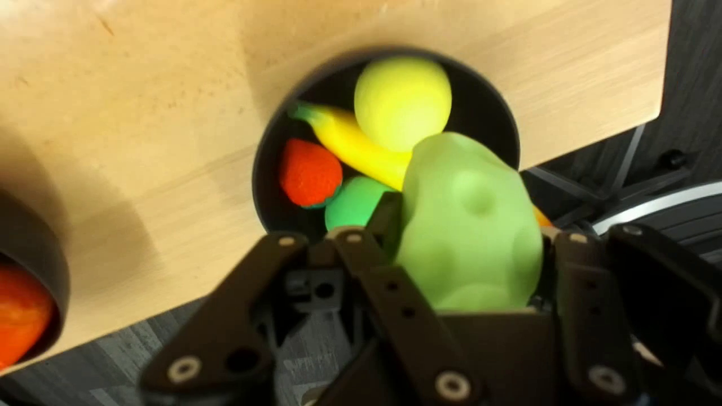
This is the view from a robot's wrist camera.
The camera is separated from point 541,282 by 0.134 m.
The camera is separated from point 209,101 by 0.290 m.
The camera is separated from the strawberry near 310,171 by 0.301 m.
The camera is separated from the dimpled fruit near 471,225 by 0.134 m.
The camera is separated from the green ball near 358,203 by 0.297 m.
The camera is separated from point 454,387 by 0.072 m.
